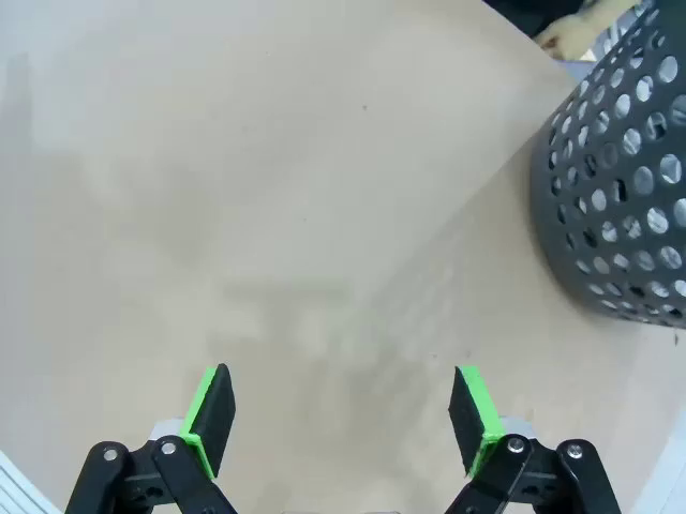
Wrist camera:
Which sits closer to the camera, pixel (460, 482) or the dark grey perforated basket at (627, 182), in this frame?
The dark grey perforated basket at (627, 182), it seems.
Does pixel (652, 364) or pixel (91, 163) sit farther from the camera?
Pixel (652, 364) is deeper.
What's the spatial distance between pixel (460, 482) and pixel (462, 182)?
roughly 22.3 centimeters
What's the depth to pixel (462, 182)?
Somewhere near 27.4 centimeters.
